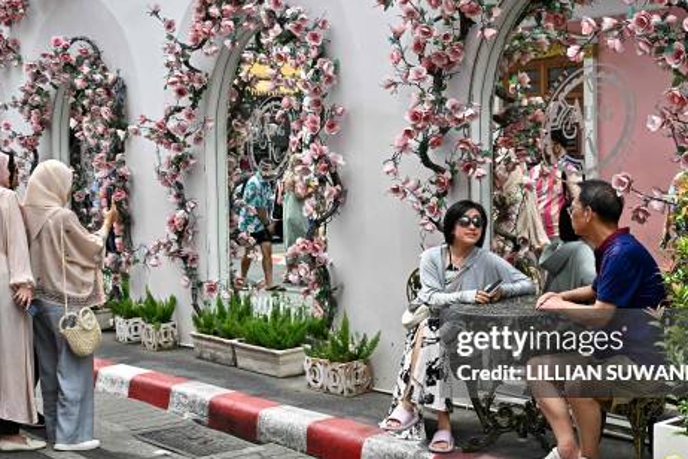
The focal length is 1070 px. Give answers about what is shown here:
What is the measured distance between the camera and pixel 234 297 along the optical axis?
9221 mm

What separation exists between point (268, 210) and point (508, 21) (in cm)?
359

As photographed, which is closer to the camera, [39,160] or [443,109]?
[443,109]

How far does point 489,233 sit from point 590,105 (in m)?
1.06

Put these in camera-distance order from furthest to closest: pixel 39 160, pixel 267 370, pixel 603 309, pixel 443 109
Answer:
pixel 39 160 > pixel 267 370 > pixel 443 109 > pixel 603 309

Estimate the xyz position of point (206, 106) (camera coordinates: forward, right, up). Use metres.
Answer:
(9.59, -1.23, 1.10)

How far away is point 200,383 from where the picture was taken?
8.04 meters

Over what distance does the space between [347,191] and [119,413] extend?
2.33 meters

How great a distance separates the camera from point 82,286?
6644 mm

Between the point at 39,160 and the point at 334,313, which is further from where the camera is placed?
the point at 39,160

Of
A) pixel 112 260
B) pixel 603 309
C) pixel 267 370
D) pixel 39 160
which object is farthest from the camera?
pixel 39 160

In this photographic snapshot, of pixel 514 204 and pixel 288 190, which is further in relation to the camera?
pixel 288 190

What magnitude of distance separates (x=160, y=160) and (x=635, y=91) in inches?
193

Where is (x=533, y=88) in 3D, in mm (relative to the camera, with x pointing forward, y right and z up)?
(7053, 1251, 927)

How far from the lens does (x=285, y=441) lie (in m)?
6.78

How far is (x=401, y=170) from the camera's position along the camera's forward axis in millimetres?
7490

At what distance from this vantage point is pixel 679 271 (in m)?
4.23

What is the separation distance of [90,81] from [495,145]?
509 centimetres

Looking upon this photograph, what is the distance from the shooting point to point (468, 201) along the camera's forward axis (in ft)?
20.2

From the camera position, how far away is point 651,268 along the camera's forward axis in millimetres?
5124

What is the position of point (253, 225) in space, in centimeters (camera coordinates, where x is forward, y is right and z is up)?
(986, -83, 3)

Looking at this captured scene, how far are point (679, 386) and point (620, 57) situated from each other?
281 cm

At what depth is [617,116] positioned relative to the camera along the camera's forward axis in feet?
22.1
